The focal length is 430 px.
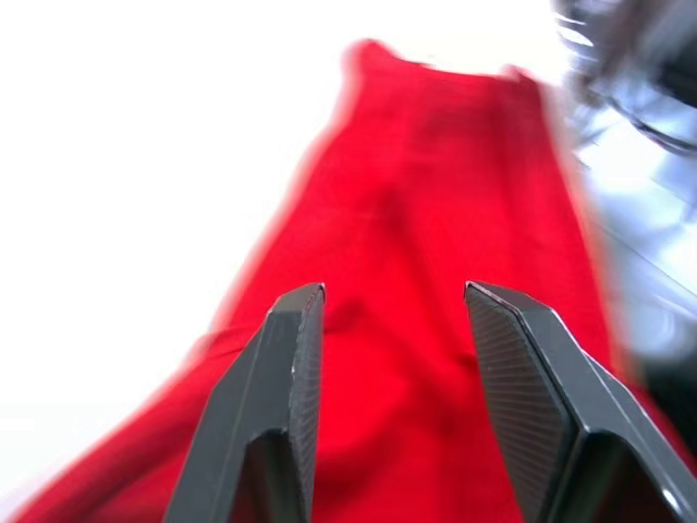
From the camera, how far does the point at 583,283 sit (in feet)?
0.68

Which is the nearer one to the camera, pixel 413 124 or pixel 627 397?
pixel 627 397

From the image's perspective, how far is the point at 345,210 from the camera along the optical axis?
22.0cm

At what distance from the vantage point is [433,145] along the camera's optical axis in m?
0.28

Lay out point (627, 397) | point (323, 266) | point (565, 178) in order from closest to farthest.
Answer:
point (627, 397) < point (323, 266) < point (565, 178)

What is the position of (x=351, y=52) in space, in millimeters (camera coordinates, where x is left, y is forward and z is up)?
(-2, 362, 176)

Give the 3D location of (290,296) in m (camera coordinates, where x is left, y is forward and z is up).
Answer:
(0.012, 0.088, -0.007)

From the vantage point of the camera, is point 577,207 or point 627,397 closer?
point 627,397

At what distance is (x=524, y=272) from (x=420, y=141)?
0.373ft

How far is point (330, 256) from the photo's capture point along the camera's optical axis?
19.8 cm

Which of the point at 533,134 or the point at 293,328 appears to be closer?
the point at 293,328

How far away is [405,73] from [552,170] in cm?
13.2

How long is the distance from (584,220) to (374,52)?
0.708ft

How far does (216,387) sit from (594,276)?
0.21 meters

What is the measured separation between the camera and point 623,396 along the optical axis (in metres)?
0.06

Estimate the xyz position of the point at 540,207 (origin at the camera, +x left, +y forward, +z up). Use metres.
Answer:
(-0.109, 0.243, 0.030)

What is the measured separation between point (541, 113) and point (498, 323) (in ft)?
1.00

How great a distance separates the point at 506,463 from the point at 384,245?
0.462 ft

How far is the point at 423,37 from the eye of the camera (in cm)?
41.0

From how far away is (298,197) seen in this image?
0.23 m

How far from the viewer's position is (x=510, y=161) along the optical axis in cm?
27.4

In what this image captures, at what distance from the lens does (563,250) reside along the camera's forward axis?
222 mm

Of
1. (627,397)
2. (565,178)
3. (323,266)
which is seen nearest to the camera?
(627,397)
